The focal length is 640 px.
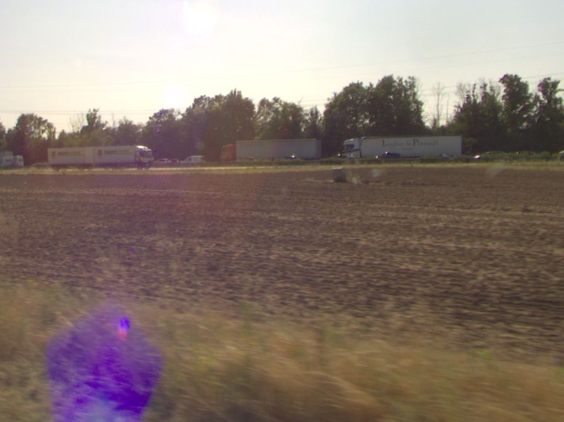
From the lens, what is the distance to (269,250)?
12.7 m

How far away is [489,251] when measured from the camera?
1308 centimetres

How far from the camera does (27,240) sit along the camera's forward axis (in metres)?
13.8

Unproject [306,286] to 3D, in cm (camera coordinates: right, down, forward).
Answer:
(30, 103, 959)

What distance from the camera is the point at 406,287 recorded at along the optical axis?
9.75 meters

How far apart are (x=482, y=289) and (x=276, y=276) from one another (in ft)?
9.34

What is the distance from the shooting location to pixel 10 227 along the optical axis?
16332 millimetres

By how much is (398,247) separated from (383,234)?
1781mm

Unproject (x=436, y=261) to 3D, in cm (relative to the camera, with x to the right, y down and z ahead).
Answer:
(253, 80, 1184)

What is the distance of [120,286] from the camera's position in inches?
361

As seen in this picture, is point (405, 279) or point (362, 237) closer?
point (405, 279)

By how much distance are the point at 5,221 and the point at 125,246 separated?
640cm

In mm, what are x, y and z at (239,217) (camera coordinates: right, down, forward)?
(-1204, 183, 17853)

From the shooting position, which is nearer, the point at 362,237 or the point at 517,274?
the point at 517,274

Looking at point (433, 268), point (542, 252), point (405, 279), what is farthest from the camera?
point (542, 252)

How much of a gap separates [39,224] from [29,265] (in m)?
6.34

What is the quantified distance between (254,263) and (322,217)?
24.0 feet

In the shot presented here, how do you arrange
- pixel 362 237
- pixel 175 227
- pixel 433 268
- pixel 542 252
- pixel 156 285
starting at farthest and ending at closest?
1. pixel 175 227
2. pixel 362 237
3. pixel 542 252
4. pixel 433 268
5. pixel 156 285

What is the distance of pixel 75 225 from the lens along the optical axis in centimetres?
1640

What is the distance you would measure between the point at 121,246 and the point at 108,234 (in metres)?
1.88

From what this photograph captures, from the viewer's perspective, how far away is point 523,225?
1773 cm

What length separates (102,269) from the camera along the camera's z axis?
1062cm

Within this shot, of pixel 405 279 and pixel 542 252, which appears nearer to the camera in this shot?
pixel 405 279
